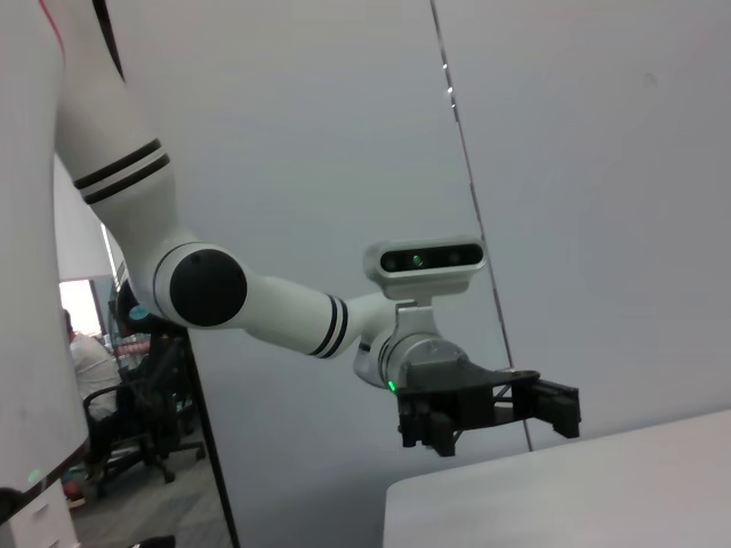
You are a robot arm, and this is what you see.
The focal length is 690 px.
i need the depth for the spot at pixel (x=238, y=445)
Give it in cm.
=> Estimated at 91.9 centimeters.
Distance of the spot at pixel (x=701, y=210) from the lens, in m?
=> Around 0.880 meters.
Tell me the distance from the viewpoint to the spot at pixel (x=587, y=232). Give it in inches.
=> 34.6 inches.
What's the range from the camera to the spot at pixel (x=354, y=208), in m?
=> Close to 0.886 meters.
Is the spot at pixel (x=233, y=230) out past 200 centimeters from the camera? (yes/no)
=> no
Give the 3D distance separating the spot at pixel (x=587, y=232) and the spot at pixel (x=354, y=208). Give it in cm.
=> I'd say 29.7 centimeters.
